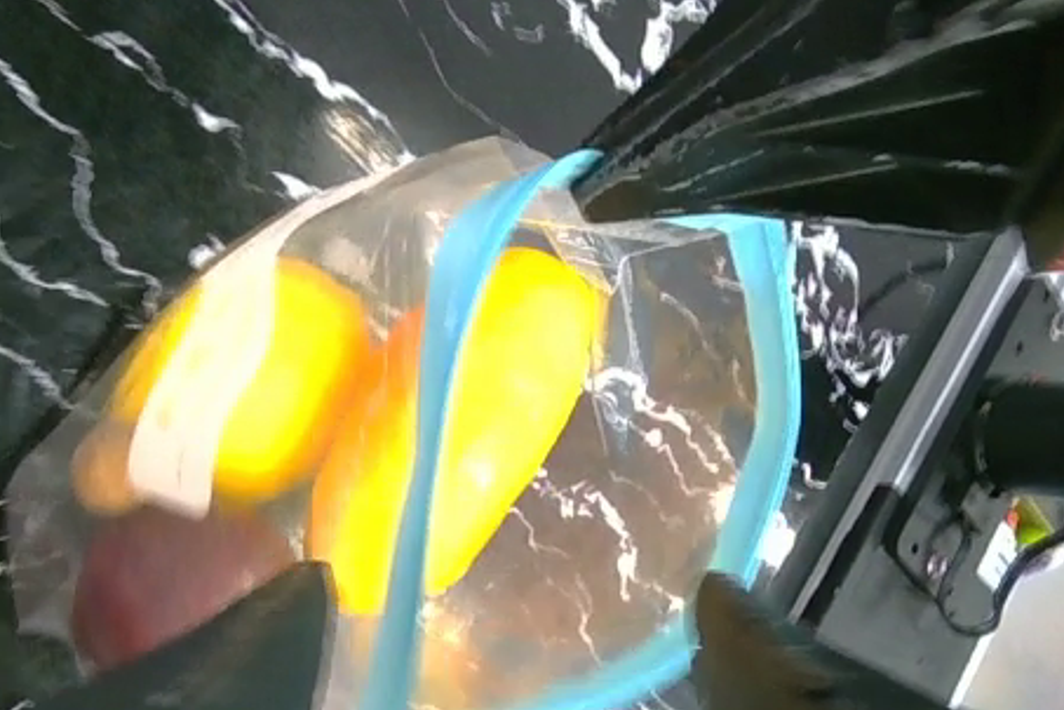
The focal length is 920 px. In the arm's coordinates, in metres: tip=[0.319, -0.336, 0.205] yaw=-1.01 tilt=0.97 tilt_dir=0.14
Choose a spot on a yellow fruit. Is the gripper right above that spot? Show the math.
Yellow fruit: at (527, 356)
Going straight down, the gripper lands at: (227, 517)
Gap right in the image: about 0.049 m
Gap up in the image: about 0.048 m
Image right, in the arm's axes = (cos(yaw), sin(yaw)) = (cos(-1.01), sin(-1.01)) = (0.532, -0.847)
Image up, in the arm's axes = (-sin(yaw), cos(yaw)) = (0.847, 0.532)
Move = gap right * image right + gap up * image up = 0.049 * (0.532, -0.847) + 0.048 * (0.847, 0.532) = (0.067, -0.016) m
Goal = tip + move = (0.319, -0.336) + (0.067, -0.016) = (0.386, -0.352) m
Length of the move = sqrt(0.067^2 + (-0.016)^2) = 0.069 m
Lined up (within 0.02 m)? 0.069 >= 0.02, so no
